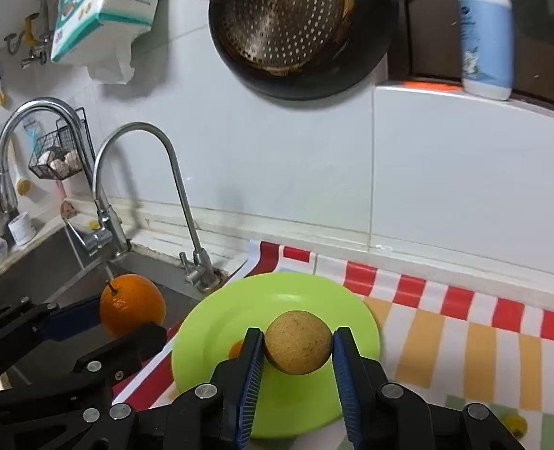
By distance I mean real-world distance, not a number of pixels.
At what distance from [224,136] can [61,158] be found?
1.592 feet

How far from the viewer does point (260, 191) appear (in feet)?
1.392

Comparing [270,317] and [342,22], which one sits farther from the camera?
[270,317]

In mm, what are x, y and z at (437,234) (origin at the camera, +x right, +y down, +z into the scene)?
(192, 7, 314)

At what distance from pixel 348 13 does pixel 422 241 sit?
0.274 meters

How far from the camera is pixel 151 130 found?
0.982 feet

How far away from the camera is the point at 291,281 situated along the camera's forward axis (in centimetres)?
36.6

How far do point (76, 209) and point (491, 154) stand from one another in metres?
1.076

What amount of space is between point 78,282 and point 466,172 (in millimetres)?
681

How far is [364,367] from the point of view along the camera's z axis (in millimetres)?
85

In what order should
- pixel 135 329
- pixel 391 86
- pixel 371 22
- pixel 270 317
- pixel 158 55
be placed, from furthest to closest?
pixel 158 55
pixel 270 317
pixel 391 86
pixel 371 22
pixel 135 329

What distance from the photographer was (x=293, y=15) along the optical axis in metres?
0.236

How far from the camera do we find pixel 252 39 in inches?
10.73

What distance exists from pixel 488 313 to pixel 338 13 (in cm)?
37.2

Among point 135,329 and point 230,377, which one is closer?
point 230,377

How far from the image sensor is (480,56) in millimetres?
205

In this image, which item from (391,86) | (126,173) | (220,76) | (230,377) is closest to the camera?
(230,377)

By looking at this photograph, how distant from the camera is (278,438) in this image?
0.665ft

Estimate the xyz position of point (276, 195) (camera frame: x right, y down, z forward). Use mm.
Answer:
(-1, -41, 413)

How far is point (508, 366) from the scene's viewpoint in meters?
0.212

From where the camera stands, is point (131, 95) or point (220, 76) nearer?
point (220, 76)

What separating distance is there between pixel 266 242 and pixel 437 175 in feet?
0.851

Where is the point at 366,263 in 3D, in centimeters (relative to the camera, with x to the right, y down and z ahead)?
(11.7, 4.9, 36.6)
